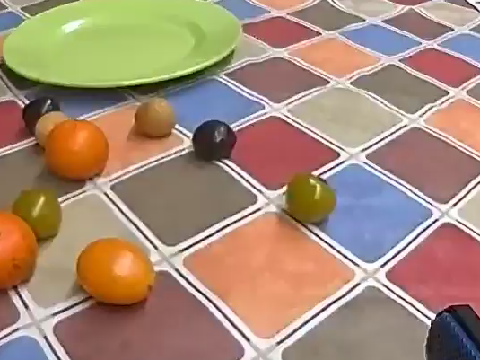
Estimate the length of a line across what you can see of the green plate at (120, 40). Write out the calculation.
True size ~ 21.8 cm
Edge pixels: (3, 53), (239, 27)
Size in pixels = sqrt((239 - 3)**2 + (53 - 27)**2) = 237 px
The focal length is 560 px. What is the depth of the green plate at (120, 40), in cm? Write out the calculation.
Depth = focal length * true size / size in pixels = 560 * 21.8 / 237 = 51.5 cm
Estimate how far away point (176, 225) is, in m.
0.306
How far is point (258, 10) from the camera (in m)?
0.603
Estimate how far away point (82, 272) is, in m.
0.251
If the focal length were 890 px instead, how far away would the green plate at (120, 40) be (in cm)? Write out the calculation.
Depth = focal length * true size / size in pixels = 890 * 21.8 / 237 = 81.9 cm
